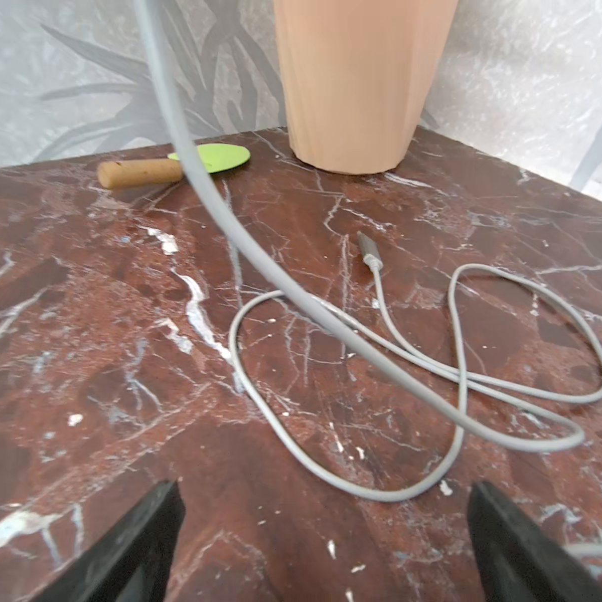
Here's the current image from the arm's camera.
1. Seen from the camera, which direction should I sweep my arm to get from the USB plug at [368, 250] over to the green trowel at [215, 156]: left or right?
Left.
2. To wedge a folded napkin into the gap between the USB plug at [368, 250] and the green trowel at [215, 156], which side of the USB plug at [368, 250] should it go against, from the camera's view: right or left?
Left.
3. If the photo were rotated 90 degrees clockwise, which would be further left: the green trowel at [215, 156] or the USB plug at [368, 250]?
The USB plug.
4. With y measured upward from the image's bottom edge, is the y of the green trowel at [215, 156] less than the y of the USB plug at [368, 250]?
No.
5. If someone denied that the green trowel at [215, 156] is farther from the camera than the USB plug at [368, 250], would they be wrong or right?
Wrong.
